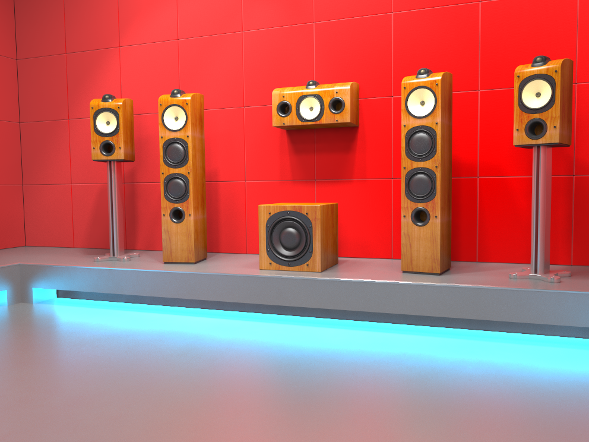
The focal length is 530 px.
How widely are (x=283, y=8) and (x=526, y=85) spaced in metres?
1.67

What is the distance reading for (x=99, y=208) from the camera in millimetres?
4036

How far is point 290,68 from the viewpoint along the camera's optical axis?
3434 mm

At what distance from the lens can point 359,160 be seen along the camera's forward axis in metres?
3.31

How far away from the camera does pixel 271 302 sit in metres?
2.72

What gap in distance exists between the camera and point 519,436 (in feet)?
4.83

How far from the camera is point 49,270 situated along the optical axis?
127 inches

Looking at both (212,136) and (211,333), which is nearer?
(211,333)

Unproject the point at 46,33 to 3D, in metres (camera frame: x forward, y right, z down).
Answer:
(4.10, -1.93, -1.46)

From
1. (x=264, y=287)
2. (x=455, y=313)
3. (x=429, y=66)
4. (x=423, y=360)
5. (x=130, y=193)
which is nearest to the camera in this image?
(x=423, y=360)

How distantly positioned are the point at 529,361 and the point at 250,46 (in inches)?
101

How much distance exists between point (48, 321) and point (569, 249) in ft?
9.48

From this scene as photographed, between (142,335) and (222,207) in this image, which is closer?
(142,335)

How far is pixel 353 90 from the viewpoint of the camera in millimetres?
3156

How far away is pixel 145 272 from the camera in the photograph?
2.98 m

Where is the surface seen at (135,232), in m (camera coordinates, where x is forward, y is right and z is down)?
(3.93, -1.19, 0.09)

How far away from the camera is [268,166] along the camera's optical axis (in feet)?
11.6

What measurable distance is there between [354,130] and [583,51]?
1.32 metres

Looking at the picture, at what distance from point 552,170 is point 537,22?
823 mm

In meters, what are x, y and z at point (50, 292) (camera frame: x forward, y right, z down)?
(3.41, -1.58, 0.46)

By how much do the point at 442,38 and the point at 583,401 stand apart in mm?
2169

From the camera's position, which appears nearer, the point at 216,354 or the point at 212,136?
the point at 216,354

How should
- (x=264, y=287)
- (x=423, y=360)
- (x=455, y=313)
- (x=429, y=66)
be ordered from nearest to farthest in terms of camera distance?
(x=423, y=360), (x=455, y=313), (x=264, y=287), (x=429, y=66)
